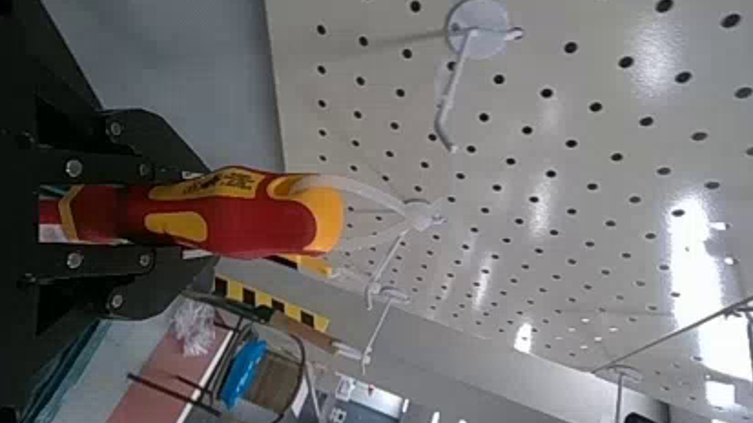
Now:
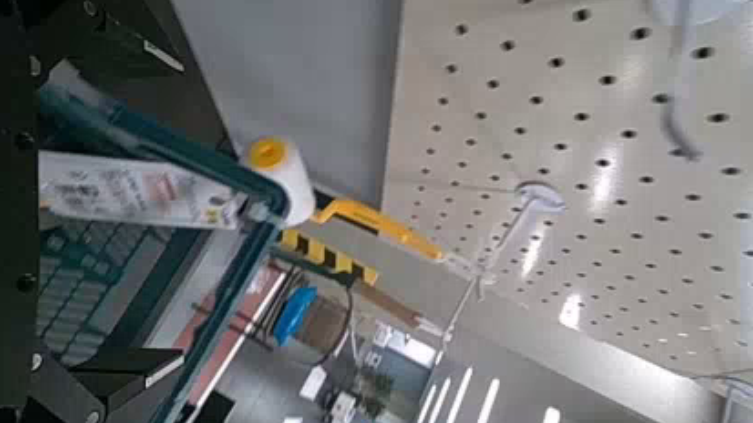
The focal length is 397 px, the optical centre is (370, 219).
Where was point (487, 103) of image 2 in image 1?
[357, 131]
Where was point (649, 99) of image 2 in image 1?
[475, 118]
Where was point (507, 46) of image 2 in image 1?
[360, 81]
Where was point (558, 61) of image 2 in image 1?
[401, 91]
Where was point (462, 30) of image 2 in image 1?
[322, 70]
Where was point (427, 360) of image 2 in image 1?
[394, 409]
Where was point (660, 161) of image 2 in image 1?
[501, 170]
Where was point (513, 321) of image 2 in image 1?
[465, 354]
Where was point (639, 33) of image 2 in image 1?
[453, 66]
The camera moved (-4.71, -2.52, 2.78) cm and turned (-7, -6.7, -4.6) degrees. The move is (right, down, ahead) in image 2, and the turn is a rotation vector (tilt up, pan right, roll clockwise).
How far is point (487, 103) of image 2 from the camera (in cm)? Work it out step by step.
Match in image 1: (357, 131)
Lens distortion: small
Without the rotation = (357, 131) rotated by (7, 6.7, 4.6) degrees = (413, 79)
Disparity in x = 413 - 487 = -74 px
Pixels from centre = 413 - 370 = 43 px
Depth = (focal length · move right - pixels from centre · move ahead) / disparity = (397 · (-4.71) - 43 · 2.78) / (-74) = (-1869.87 - 119.54) / (-74) = -1989.41 / (-74) = 26.9 cm
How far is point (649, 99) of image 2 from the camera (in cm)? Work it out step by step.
Match in image 1: (475, 118)
Lens distortion: small
Without the rotation = (475, 118) rotated by (7, 6.7, 4.6) degrees = (542, 71)
Disparity in x = 542 - 649 = -107 px
Pixels from centre = 542 - 370 = 172 px
Depth = (focal length · move right - pixels from centre · move ahead) / disparity = (397 · (-4.71) - 172 · 2.78) / (-107) = (-1869.87 - 478.16) / (-107) = -2348.03 / (-107) = 21.9 cm
